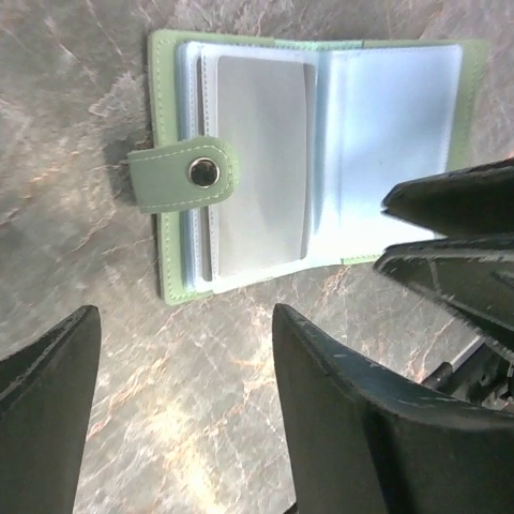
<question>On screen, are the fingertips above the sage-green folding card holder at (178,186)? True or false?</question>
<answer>False.</answer>
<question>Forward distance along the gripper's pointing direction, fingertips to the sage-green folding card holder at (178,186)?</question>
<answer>Roughly 34 mm ahead of the tips.</answer>
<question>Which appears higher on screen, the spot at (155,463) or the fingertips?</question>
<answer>In the image, the fingertips appear higher than the spot at (155,463).</answer>
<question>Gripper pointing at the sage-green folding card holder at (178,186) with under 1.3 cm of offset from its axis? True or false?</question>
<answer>false</answer>
